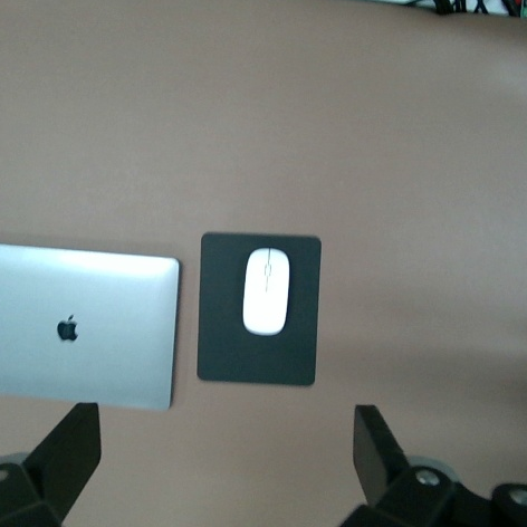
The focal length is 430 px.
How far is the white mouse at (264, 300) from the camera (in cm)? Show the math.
Physical span ≈ 11.9 cm
Opposite edges: (262, 335), (269, 248)
Span in pixels = √((269 − 262)² + (335 − 248)²) = 87 px
Distance = focal length × physical span ÷ span in pixels = 430 × 11.9 ÷ 87 = 58.8 cm
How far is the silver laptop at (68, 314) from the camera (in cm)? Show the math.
Physical span ≈ 21.4 cm
Opposite edges: (62, 399), (74, 250)
Span in pixels = √((74 − 62)² + (399 − 250)²) = 149 px
Distance = focal length × physical span ÷ span in pixels = 430 × 21.4 ÷ 149 = 61.8 cm
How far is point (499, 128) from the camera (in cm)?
57.6
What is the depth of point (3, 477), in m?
0.103
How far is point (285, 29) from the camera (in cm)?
58.1
